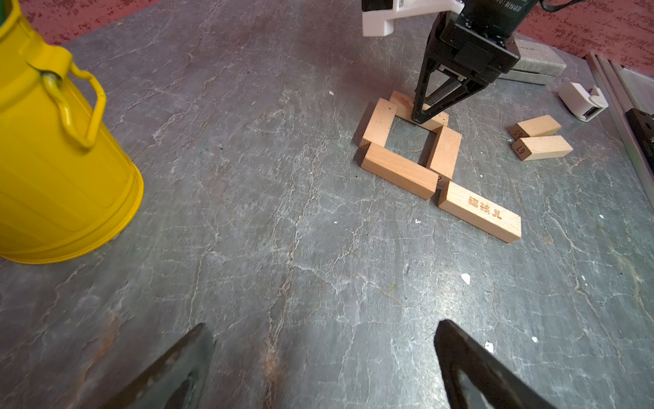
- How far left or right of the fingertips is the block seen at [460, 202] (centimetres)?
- My estimate is 13.3 centimetres to the right.
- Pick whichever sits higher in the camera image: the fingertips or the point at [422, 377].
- In the camera image, the fingertips appear higher than the point at [422, 377].
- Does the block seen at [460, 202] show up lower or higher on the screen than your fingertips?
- The block seen at [460, 202] is higher in the photo.
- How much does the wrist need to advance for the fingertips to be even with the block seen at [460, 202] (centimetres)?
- Roughly 13.9 centimetres.
